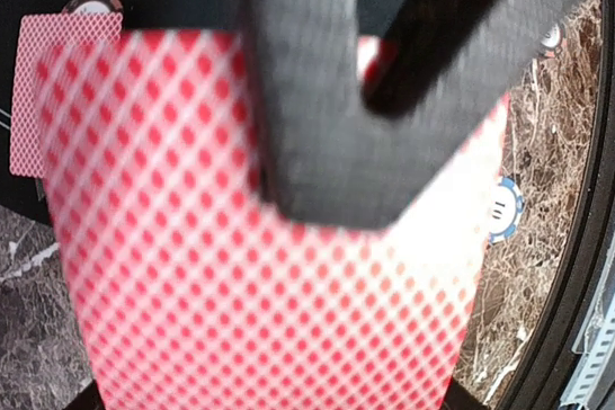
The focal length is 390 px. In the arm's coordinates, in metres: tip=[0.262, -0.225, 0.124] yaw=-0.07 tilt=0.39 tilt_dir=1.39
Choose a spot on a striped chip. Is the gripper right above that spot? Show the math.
Striped chip: pixel (94, 1)
Going straight down, the gripper lands at: (260, 251)
Gap right in the image: about -0.086 m
Gap up in the image: about 0.134 m
Image right, in the arm's axes = (cos(yaw), sin(yaw)) = (cos(-0.07), sin(-0.07)) = (0.998, -0.070)
Image up, in the arm's axes = (-sin(yaw), cos(yaw)) = (0.070, 0.998)
Move = gap right * image right + gap up * image up = -0.086 * (0.998, -0.070) + 0.134 * (0.070, 0.998) = (-0.076, 0.140) m
New position = tip + move = (0.262, -0.225) + (-0.076, 0.140) = (0.186, -0.085) m
Distance to move = sqrt((-0.076)^2 + 0.140^2) = 0.159 m
Lined up (within 0.02 m)? 0.159 >= 0.02, so no
